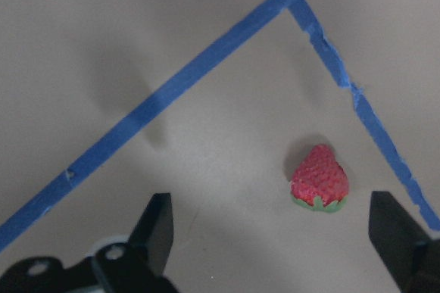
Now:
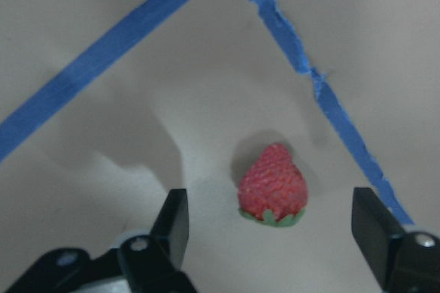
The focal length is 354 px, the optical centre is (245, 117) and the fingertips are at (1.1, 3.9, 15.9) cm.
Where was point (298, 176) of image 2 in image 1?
[341, 170]
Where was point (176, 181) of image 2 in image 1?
[241, 172]
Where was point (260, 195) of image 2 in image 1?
[310, 185]
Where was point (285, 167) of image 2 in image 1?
[330, 163]
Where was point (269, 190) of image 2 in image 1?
[318, 180]
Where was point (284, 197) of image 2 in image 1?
[331, 186]
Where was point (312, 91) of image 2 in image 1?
[351, 102]
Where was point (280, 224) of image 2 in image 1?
[327, 208]
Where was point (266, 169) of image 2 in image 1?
[315, 164]
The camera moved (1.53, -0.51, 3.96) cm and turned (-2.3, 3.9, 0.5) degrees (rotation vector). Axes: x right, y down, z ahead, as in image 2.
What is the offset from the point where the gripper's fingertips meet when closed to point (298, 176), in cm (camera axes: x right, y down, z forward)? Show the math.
In image 1: (341, 170)
Lens distortion: small
Without the rotation = (341, 170) rotated by (2.3, -3.9, -0.5) degrees = (316, 154)
Parallax in y = 154 - 176 = -22 px
Pixels from centre = 154 - 117 = 37 px
Depth = (focal length * move down - pixels from centre * move ahead) / parallax = (354 * (-0.51) - 37 * 3.96) / (-22) = (-180.54 - 146.52) / (-22) = -327.06 / (-22) = 14.9 cm
Right of the camera = (x - centre x) * depth / focal length = (298 - 245) * 14.9 / 354 = 2.2 cm
Down from the camera = (y - centre y) * depth / focal length = (176 - 117) * 14.9 / 354 = 2.5 cm
Offset = (right, down, depth) - fingertips = (2.2, 2.5, 14.9) - (1.1, 3.9, 15.9) = (1.1, -1.4, -1.0) cm
Is that point where the fingertips would close? maybe
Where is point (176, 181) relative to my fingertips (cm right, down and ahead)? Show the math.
In image 1: (241, 172)
Lens distortion: small
Without the rotation = (241, 172) rotated by (2.3, -3.9, -0.5) degrees = (217, 158)
Parallax in x = 217 - 176 = 41 px
Pixels from centre = 217 - 245 = -28 px
Depth = (focal length * move right - pixels from centre * move ahead) / parallax = (354 * 1.53 - (-28) * 3.96) / 41 = (541.62 - (-110.88)) / 41 = 652.5 / 41 = 15.9 cm
Right of the camera = (x - centre x) * depth / focal length = (176 - 245) * 15.9 / 354 = -3.1 cm
Down from the camera = (y - centre y) * depth / focal length = (181 - 117) * 15.9 / 354 = 2.9 cm
Offset = (right, down, depth) - fingertips = (-3.1, 2.9, 15.9) - (1.1, 3.9, 15.9) = (-4.2, -1.0, 0.0) cm
Is that point where the fingertips would close? maybe
